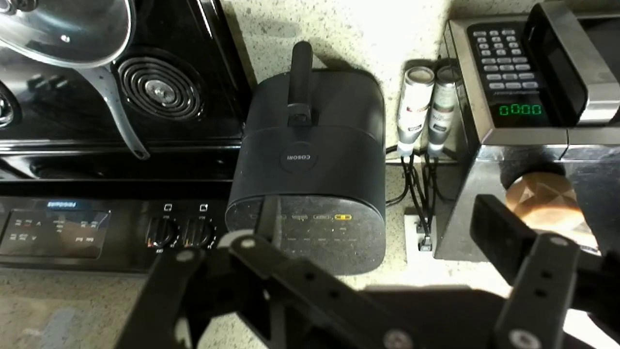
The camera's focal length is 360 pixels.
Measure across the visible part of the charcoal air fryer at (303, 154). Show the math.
Actual size: about 23.8 cm
Endpoints: (242, 140), (385, 173)
Size in pixels = sqrt((385 - 242)^2 + (173 - 140)^2) = 147 px
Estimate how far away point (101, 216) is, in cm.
69.3
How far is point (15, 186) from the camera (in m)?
0.746
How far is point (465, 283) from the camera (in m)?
0.679
